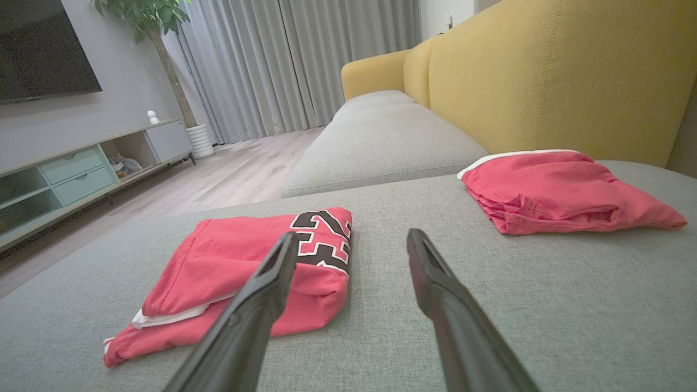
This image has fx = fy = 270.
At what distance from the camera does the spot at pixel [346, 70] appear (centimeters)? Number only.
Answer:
261.4
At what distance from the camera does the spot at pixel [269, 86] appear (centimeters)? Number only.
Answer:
343.6
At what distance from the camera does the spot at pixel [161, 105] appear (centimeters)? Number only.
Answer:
285.2
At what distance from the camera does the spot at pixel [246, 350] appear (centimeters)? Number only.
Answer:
6.5
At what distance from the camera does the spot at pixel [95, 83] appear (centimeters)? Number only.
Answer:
212.3
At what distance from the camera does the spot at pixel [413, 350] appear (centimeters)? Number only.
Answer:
18.8
